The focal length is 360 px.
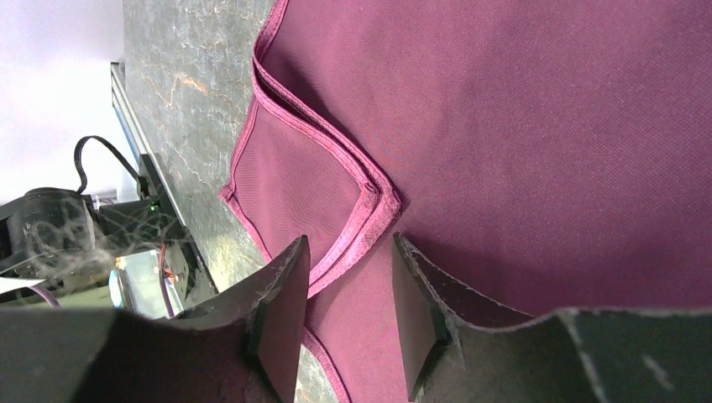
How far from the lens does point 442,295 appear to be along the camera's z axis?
0.085 m

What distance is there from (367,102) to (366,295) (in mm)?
90

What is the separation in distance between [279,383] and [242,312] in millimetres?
23

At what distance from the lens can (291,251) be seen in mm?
122

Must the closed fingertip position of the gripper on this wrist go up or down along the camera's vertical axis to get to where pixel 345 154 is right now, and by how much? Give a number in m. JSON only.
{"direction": "up", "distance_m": 0.038}

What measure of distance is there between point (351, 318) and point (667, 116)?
15.1cm

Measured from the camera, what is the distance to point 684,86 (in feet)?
0.263

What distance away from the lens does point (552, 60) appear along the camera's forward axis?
99mm

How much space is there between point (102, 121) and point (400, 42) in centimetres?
68.7

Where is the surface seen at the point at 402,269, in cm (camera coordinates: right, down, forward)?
(1.5, 2.0, 11.0)

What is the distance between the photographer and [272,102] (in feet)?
0.595

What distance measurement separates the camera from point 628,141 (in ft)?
0.292

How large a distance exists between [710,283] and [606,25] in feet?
0.213

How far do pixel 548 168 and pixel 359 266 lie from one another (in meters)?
0.098

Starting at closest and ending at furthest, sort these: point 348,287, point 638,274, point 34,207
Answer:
point 638,274 → point 348,287 → point 34,207

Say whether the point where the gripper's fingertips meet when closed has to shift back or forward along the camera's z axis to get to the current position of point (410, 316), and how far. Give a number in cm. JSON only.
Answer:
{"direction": "back", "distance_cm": 5.5}

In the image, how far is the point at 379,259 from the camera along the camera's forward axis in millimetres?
164

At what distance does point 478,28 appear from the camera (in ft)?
0.370

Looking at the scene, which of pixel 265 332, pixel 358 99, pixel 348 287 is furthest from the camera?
pixel 348 287

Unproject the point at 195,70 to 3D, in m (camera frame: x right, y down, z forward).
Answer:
(-0.134, -0.112, 0.305)

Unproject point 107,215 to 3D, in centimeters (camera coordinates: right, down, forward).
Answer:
(-27.3, 1.4, 39.9)

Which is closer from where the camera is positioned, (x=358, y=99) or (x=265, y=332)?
(x=265, y=332)

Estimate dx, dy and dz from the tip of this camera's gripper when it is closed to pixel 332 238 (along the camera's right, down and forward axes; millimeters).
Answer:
(-10, 1, 37)

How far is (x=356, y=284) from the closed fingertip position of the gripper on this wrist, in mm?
38

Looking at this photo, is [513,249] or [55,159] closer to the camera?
[513,249]

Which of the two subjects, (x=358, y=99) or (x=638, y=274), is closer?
(x=638, y=274)

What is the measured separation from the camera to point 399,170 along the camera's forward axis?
0.484ft
